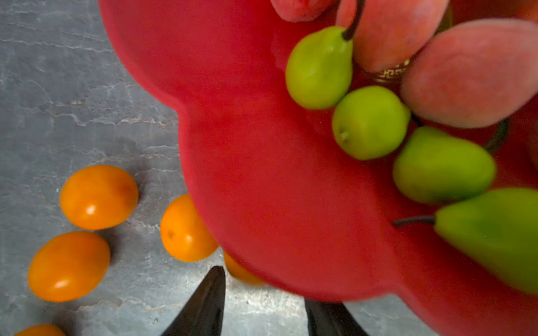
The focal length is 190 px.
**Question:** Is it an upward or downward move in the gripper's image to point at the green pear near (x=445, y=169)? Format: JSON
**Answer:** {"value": "up"}

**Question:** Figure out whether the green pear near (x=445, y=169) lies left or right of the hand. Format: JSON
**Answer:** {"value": "right"}

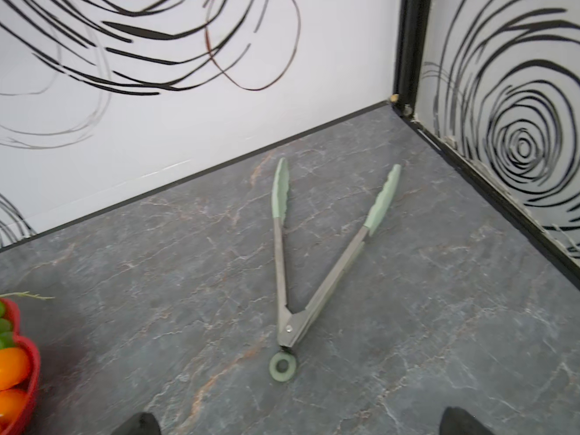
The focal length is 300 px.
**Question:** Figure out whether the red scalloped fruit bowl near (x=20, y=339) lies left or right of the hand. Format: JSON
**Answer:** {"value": "left"}

